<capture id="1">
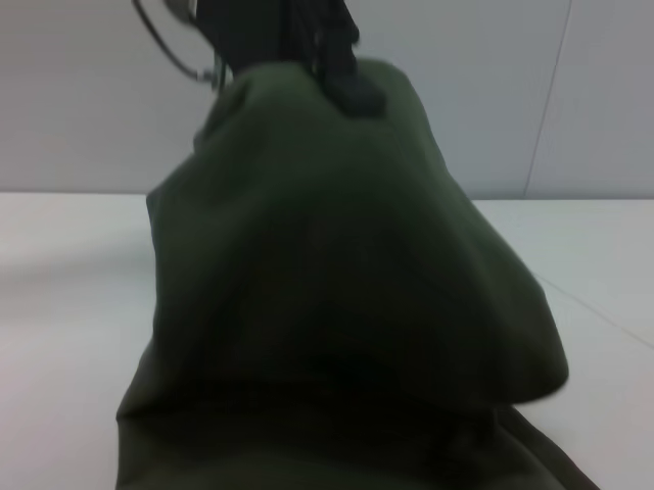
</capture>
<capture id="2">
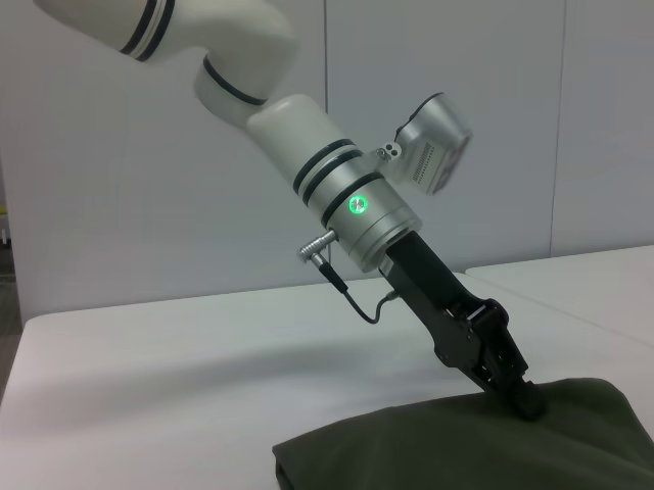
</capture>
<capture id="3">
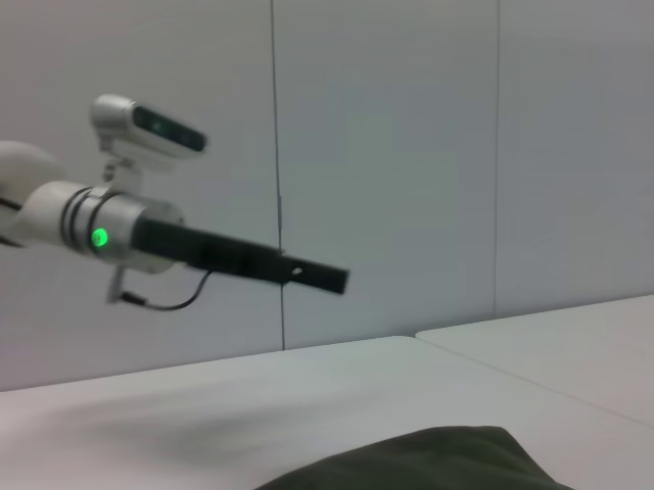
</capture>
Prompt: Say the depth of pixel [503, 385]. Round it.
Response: 28 inches.

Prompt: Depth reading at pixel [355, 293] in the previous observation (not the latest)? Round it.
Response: 33 inches.

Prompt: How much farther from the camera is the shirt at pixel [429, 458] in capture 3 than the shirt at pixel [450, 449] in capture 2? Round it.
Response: 4 inches.

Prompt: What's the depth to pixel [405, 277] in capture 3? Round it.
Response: 39 inches.

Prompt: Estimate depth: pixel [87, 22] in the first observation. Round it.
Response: 26 inches.

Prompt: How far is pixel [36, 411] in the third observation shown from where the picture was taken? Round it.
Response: 26 inches.

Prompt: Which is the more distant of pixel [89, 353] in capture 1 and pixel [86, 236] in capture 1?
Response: Pixel [86, 236] in capture 1.

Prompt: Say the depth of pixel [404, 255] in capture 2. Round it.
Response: 18 inches.

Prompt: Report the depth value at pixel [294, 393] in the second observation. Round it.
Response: 21 inches.

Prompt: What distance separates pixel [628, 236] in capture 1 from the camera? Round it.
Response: 32 inches.

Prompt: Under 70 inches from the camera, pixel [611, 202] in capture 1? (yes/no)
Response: Yes.

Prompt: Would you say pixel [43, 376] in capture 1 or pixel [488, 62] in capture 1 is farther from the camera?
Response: Pixel [488, 62] in capture 1.

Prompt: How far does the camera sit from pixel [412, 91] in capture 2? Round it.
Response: 35 inches.

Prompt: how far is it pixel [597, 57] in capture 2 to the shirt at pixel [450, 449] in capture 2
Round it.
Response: 32 inches.

